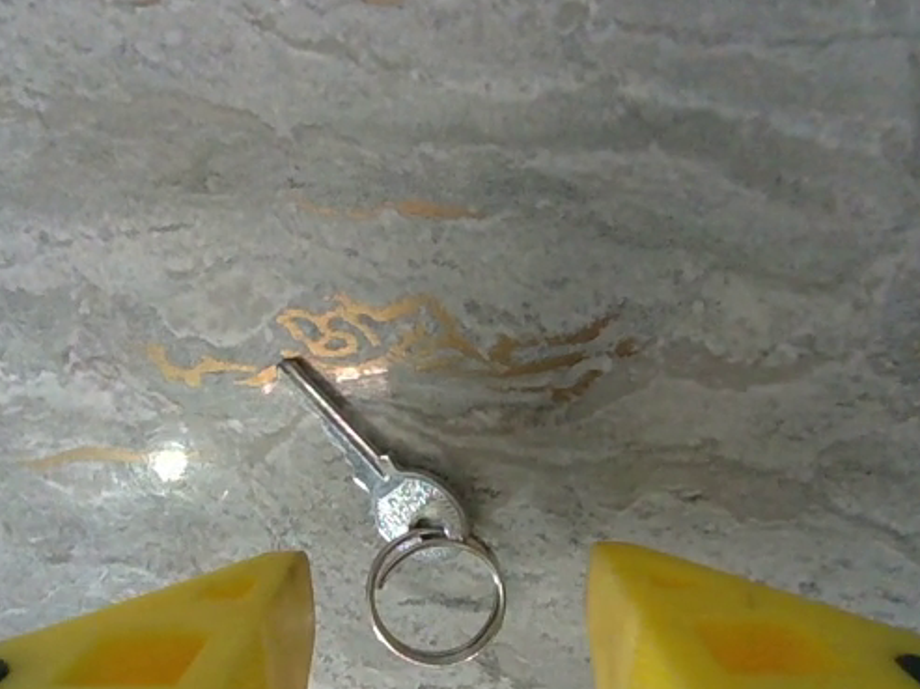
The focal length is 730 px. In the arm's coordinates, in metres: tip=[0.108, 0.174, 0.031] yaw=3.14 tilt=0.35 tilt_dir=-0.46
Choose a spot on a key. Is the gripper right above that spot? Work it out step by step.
Key: at (387, 484)
Spot straight below the gripper: (489, 504)
Error right in the image: about -0.016 m
Error up in the image: about 0.002 m
Image right, in the arm's axes = (cos(yaw), sin(yaw)) = (cos(3.14), sin(3.14)) = (-1.000, 0.002)
Image up, in the arm's axes = (-sin(yaw), cos(yaw)) = (-0.002, -1.000)
Move = error right * image right + error up * image up = -0.016 * (-1.000, 0.002) + 0.002 * (-0.002, -1.000) = (0.016, -0.002) m
Target = tip + move = (0.108, 0.174) + (0.016, -0.002) = (0.124, 0.172) m
Distance to move = sqrt(0.016^2 + (-0.002)^2) = 0.016 m
Lined up (within 0.02 m)? 0.016 < 0.02, so yes
